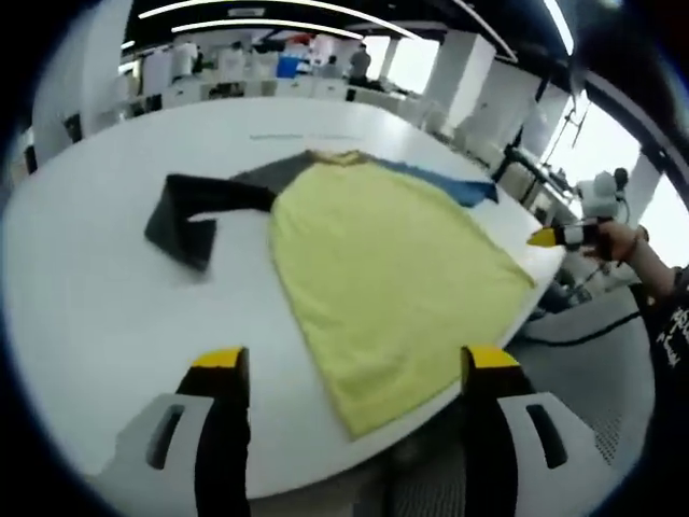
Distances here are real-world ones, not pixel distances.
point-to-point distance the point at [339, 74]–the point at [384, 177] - 4.542 m
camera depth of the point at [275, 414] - 0.130 m
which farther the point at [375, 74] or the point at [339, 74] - The point at [375, 74]
